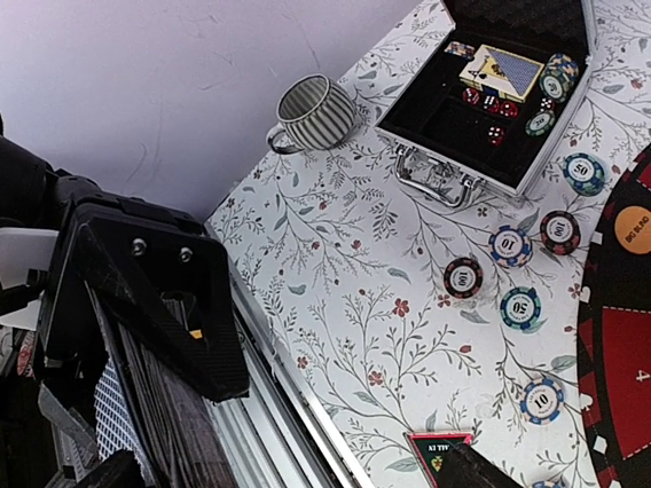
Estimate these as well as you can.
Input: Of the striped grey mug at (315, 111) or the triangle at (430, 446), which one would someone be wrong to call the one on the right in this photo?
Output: The striped grey mug
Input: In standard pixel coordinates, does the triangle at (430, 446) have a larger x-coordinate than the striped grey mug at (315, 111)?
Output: Yes
